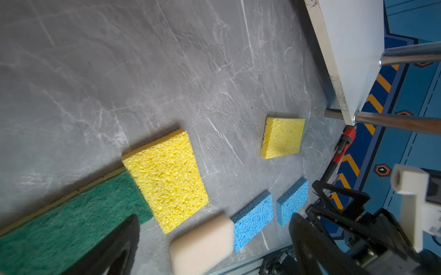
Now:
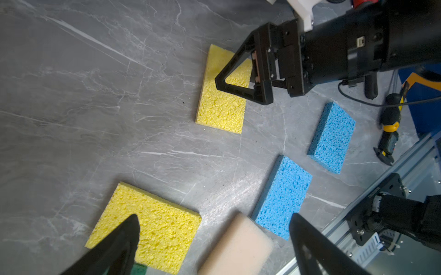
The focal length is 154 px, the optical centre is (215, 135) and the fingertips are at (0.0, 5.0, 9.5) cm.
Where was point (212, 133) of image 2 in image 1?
[249, 143]
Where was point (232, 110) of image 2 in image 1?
[268, 141]
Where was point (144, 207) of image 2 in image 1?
[186, 163]
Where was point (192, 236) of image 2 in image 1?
[195, 211]
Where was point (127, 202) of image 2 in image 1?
[180, 150]
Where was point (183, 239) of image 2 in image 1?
[189, 209]
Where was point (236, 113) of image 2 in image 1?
[268, 144]
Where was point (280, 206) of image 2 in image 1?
[248, 226]
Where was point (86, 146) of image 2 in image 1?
[179, 75]
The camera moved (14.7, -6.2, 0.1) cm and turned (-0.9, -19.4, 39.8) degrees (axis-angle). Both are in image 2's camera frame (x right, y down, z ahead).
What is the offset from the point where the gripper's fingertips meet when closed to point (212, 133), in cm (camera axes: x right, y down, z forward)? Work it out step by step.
Match in image 1: (249, 143)
Lens distortion: small
Without the rotation = (249, 143) rotated by (0.9, 19.4, -39.8) degrees = (302, 95)
Parallax in x = 302 - 212 = 90 px
Pixels from centre = 302 - 215 = 87 px
Depth = (focal length * move right - pixels from centre * move ahead) / parallax = (154 * 14.7 - 87 * 0.1) / 90 = (2263.8 - 8.7) / 90 = 2255.1 / 90 = 25.1 cm
Right of the camera = (x - centre x) * depth / focal length = (212 - 215) * 25.1 / 154 = -0.5 cm
Down from the camera = (y - centre y) * depth / focal length = (133 - 135) * 25.1 / 154 = -0.3 cm
Offset = (right, down, depth) - fingertips = (-0.5, -0.3, 25.1) - (0.0, 5.0, 9.5) = (-0.5, -5.3, 15.6) cm
Between the fingers? no
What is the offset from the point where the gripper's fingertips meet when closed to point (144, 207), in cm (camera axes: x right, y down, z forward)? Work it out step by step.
Match in image 1: (186, 163)
Lens distortion: small
Without the rotation = (186, 163) rotated by (0.9, 19.4, -39.8) degrees = (259, 156)
Parallax in x = 259 - 144 = 115 px
Pixels from centre = 259 - 215 = 44 px
Depth = (focal length * move right - pixels from centre * move ahead) / parallax = (154 * 14.7 - 44 * 0.1) / 115 = (2263.8 - 4.4) / 115 = 2259.4 / 115 = 19.6 cm
Right of the camera: about -9.1 cm
Down from the camera: about 8.6 cm
Offset = (right, down, depth) - fingertips = (-9.1, 8.6, 19.6) - (0.0, 5.0, 9.5) = (-9.1, 3.6, 10.1) cm
Between the fingers? no
